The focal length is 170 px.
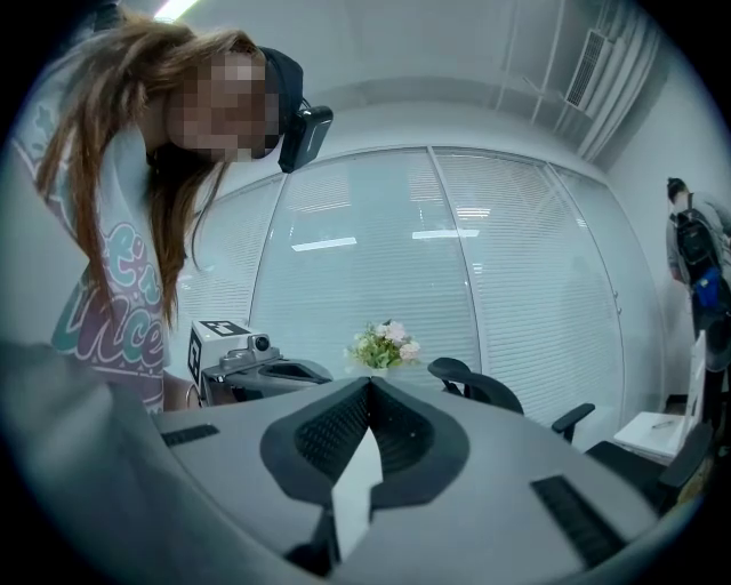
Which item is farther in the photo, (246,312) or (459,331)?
(246,312)

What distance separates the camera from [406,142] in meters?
1.048

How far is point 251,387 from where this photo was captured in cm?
12.4

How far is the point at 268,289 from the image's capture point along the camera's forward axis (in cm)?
84.9

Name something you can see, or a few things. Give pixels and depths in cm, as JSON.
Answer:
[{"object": "blinds", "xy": [457, 264], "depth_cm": 72.2}]

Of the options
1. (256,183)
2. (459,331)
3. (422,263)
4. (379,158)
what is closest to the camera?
(459,331)

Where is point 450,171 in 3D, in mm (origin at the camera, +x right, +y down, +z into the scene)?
(520, -785, 911)

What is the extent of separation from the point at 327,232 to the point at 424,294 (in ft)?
1.963

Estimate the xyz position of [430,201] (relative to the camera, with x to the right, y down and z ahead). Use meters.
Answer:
(0.332, -0.507, 0.850)

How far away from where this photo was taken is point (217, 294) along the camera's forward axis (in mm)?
929

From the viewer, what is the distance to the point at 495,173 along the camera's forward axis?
869 mm

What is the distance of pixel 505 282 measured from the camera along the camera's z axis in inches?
25.98

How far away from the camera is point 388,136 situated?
3.630 ft

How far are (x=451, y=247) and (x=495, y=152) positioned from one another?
1070 millimetres

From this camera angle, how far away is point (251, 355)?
6.85 inches

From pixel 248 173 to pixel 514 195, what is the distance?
229.3cm

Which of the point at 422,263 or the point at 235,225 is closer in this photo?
the point at 422,263

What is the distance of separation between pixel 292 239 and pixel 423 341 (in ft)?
2.845
